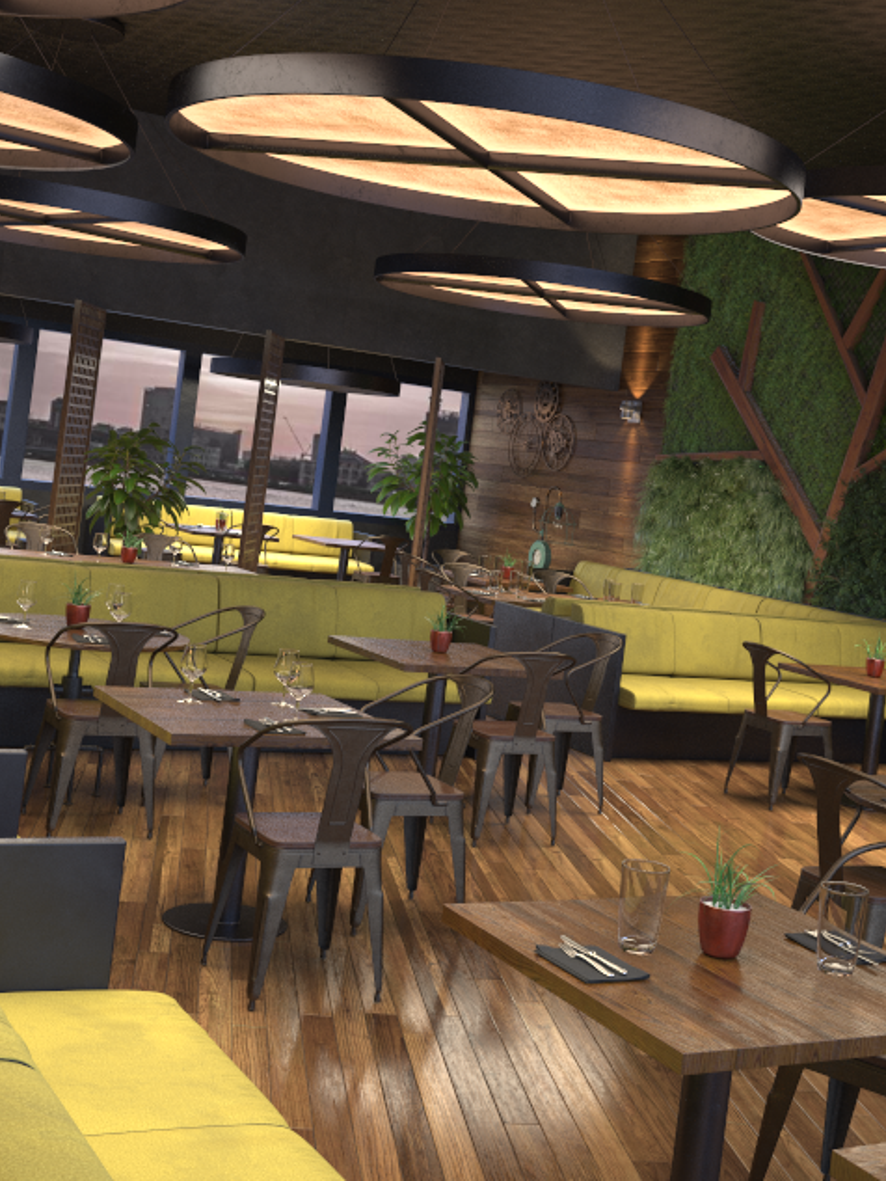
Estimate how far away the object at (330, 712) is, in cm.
605.3
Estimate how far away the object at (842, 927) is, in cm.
347.9
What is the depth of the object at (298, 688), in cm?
578.1
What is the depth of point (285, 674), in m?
6.061
